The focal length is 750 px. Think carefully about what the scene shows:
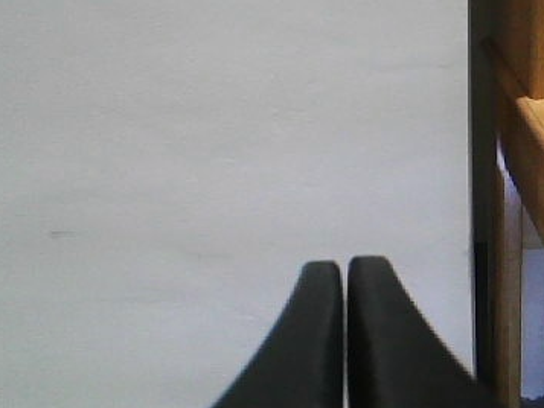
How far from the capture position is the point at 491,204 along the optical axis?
3.136 ft

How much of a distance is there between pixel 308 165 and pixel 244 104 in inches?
3.74

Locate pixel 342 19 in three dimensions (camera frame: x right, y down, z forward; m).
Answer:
(0.068, -0.181, 0.723)

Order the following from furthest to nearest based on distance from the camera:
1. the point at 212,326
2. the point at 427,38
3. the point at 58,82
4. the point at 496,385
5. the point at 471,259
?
the point at 496,385, the point at 212,326, the point at 471,259, the point at 58,82, the point at 427,38

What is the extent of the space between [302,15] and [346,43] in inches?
2.03

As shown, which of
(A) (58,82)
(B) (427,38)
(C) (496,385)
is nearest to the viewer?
(B) (427,38)

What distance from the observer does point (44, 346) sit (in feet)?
3.047

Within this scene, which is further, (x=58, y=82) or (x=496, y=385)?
(x=496, y=385)

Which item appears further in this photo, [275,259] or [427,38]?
[275,259]

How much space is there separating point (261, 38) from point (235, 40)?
2.6cm

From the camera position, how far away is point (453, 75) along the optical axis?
0.737 metres

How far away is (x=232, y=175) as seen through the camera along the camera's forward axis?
2.665 ft

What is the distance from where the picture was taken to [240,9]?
0.727m

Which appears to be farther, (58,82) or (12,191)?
(12,191)

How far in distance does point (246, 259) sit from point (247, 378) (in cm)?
77.6

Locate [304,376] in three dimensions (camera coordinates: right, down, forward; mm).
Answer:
(4, 19, 85)

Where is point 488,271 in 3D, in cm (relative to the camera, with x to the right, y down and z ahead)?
(29.2, 9.2, 101.7)

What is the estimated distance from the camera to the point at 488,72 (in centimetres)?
89.0

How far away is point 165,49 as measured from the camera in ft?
2.465

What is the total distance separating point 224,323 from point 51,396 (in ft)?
0.766

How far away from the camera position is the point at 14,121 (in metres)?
0.798

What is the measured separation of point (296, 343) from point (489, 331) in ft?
3.478

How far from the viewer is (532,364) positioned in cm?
120.1
